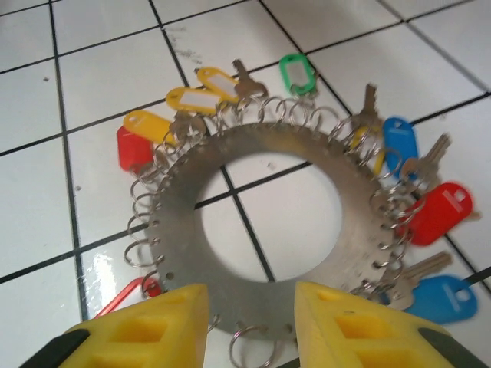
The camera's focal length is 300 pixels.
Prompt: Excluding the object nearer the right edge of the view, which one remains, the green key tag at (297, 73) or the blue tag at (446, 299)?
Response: the green key tag

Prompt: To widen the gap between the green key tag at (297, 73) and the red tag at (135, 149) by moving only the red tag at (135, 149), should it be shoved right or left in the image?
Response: left

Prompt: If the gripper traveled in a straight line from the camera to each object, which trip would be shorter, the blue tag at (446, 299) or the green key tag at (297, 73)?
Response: the blue tag

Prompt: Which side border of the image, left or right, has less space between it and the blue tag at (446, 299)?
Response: right

